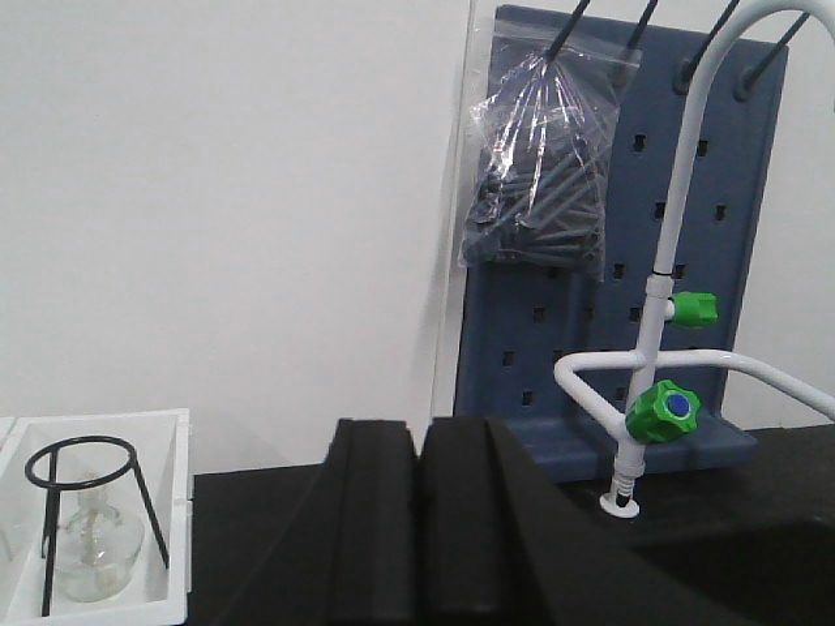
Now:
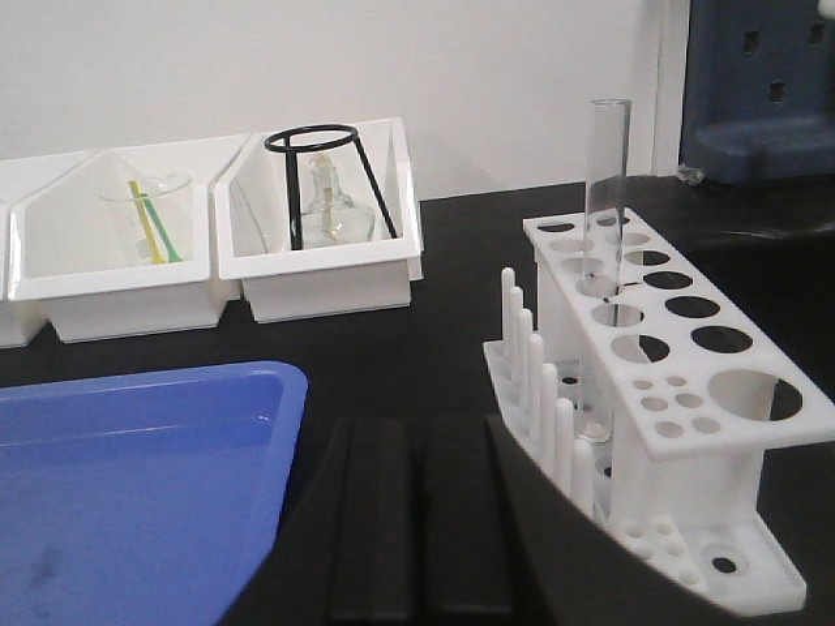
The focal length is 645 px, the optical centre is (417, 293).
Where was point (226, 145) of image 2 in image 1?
out of view
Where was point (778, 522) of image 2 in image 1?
out of view
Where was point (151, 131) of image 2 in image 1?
out of view
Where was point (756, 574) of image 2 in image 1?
out of view
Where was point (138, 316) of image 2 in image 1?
out of view
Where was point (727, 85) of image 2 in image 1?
[489, 391]
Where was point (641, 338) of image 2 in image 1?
out of view
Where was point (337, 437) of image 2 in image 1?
on the gripper
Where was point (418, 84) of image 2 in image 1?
[211, 364]
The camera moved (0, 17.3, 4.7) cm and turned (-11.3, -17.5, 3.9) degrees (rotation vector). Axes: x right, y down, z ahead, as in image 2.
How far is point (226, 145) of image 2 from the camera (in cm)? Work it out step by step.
Match in image 1: out of view, so can't triangulate
Depth by eye ≈ 67.6 cm
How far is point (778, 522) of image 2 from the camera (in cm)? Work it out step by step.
Match in image 1: out of view, so can't triangulate
Depth by eye ≈ 29.8 cm
